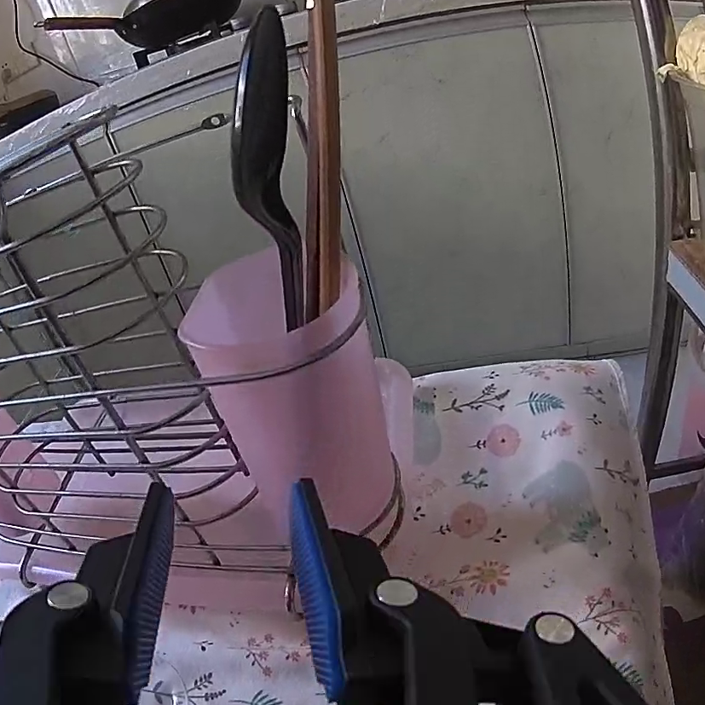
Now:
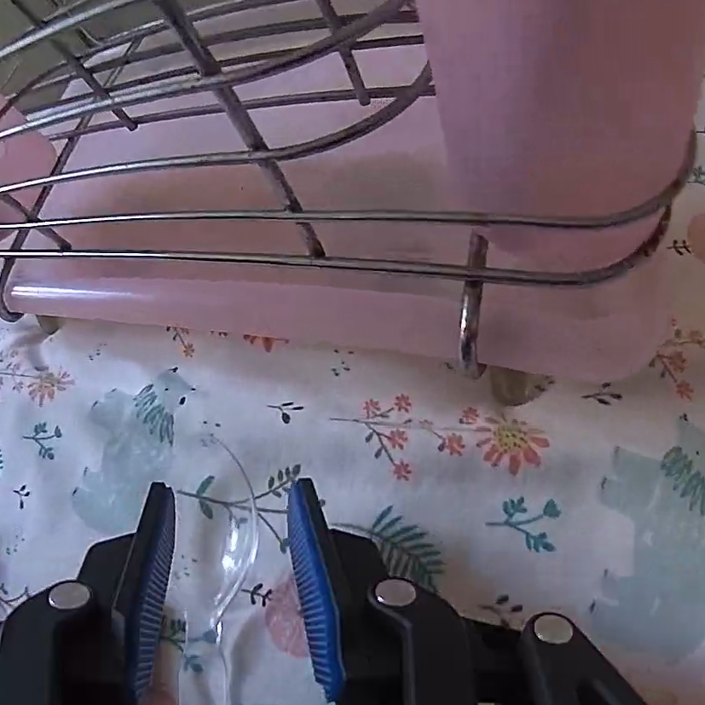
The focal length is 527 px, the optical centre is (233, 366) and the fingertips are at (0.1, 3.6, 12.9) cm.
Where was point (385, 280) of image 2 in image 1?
[255, 575]
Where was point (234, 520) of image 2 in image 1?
[175, 703]
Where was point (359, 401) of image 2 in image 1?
[244, 639]
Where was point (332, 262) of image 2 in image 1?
[225, 568]
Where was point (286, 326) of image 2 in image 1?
[203, 599]
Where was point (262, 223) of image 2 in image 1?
[190, 546]
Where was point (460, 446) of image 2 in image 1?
[298, 656]
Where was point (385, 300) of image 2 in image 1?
[257, 585]
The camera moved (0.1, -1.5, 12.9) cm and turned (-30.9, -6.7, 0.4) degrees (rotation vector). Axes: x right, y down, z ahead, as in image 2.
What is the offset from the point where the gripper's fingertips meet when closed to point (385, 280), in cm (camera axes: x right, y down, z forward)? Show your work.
Match in image 1: (255, 575)
Lens distortion: too large to triangulate
Depth by eye ≈ 11.9 cm
Right of the camera ≈ 3.6 cm
Down from the camera ≈ -2.0 cm
From the fingertips = (right, down, depth) - fingertips = (3.6, -2.0, 11.9) - (0.1, 3.6, 12.9) = (3.5, -5.6, -1.0) cm
Would closing now pinch that exact spot? no
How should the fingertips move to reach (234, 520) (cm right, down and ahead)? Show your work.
Match in image 1: (175, 703)
Lens distortion: too large to triangulate
Depth by eye ≈ 14.5 cm
Right of the camera ≈ 0.0 cm
Down from the camera ≈ 4.4 cm
From the fingertips = (right, down, depth) - fingertips = (0.0, 4.4, 14.5) - (0.1, 3.6, 12.9) = (-0.1, 0.8, 1.6) cm
Would closing now pinch that exact spot? maybe
